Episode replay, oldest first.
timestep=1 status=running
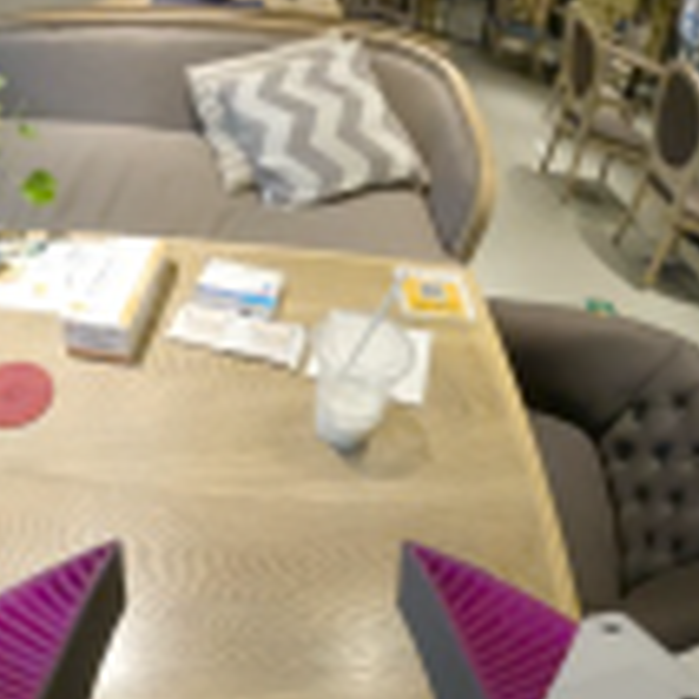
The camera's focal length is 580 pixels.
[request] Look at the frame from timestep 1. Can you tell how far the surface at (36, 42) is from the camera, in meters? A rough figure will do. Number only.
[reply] 1.3
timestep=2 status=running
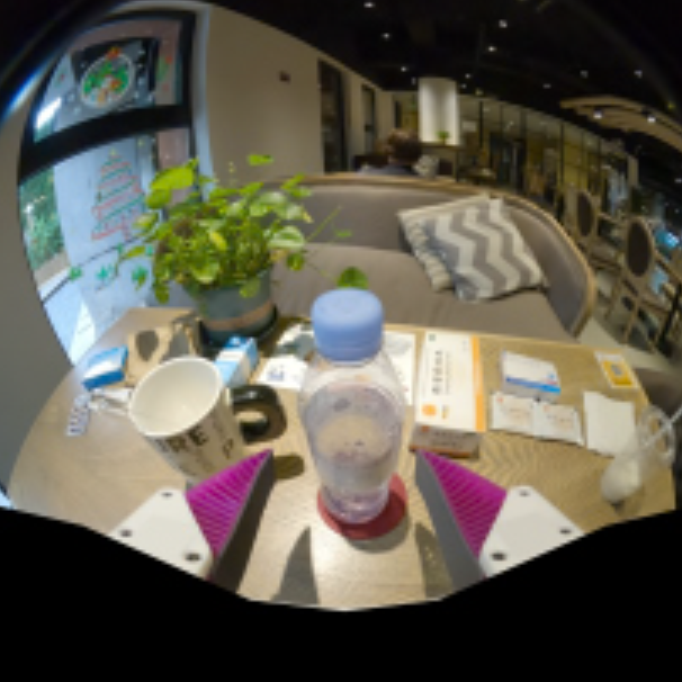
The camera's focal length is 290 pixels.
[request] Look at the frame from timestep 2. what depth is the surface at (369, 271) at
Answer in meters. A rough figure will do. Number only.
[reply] 1.1
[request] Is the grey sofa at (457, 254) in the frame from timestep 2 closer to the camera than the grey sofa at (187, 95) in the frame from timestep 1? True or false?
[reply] True
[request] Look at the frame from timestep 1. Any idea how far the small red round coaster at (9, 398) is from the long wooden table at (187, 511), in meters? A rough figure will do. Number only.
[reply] 0.2
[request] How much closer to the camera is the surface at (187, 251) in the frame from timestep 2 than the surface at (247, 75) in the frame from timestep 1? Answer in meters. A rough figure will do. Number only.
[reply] 1.0
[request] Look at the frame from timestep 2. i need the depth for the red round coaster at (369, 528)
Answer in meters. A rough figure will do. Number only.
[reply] 0.2
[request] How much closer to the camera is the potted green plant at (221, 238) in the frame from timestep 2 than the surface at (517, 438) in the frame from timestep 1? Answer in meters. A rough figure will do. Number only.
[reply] 0.3
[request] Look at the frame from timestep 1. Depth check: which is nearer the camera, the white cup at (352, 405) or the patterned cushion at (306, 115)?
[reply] white cup
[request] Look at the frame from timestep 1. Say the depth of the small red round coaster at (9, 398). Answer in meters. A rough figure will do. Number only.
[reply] 0.5
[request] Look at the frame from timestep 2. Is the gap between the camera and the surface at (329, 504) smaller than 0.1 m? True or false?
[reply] False
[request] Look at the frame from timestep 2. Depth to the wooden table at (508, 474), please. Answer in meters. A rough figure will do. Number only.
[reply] 0.3
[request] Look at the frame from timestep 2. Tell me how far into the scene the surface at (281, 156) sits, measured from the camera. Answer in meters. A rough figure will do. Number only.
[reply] 2.1
